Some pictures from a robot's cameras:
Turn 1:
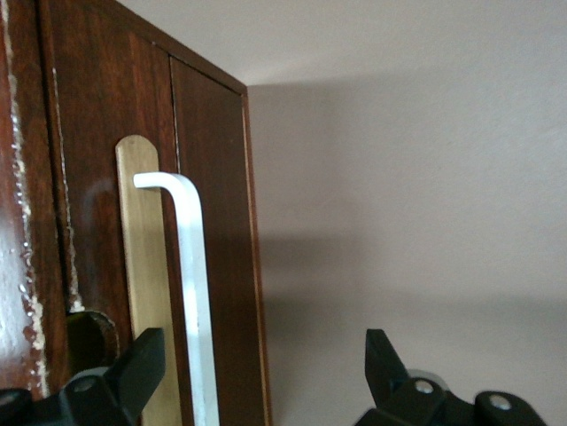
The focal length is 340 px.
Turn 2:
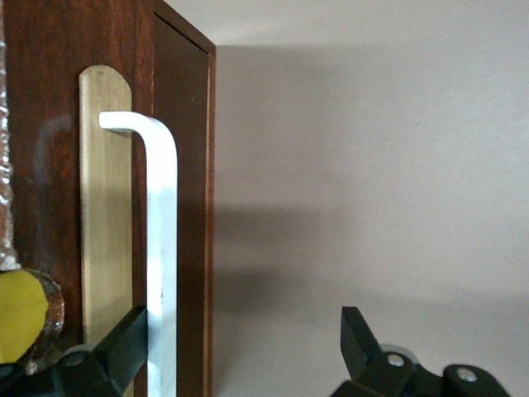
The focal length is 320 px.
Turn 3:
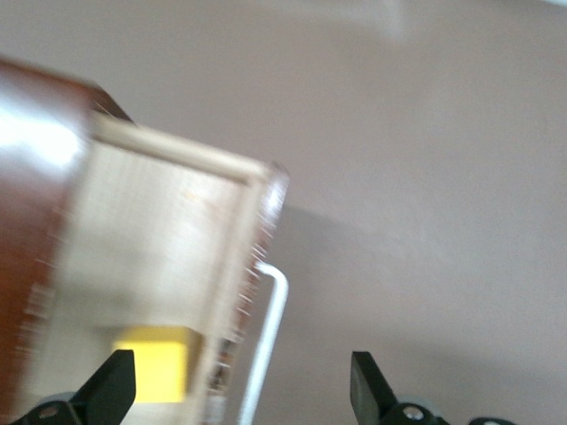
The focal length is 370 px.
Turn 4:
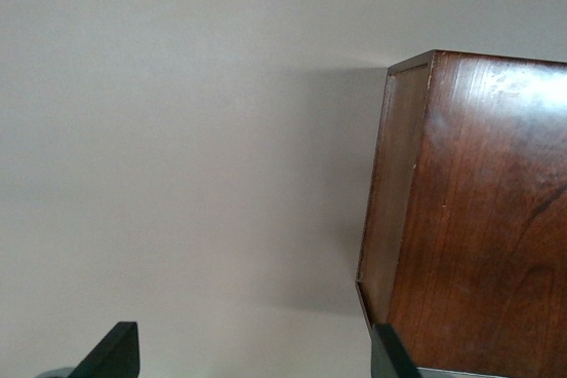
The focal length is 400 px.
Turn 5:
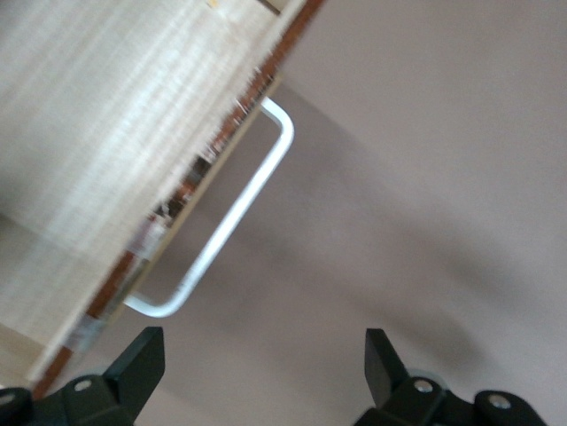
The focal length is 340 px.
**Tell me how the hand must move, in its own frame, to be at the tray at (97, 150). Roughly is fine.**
6 in to the left, 4 in up, 5 in forward

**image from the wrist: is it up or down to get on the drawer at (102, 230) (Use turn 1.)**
Up

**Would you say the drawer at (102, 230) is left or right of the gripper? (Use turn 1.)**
Left

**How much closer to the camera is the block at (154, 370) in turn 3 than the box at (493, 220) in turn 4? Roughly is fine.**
5 in

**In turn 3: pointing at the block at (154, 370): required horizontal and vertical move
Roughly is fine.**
3 in to the left, 2 in down

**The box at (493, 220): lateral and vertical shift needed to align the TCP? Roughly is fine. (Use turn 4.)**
9 in to the right, 1 in up

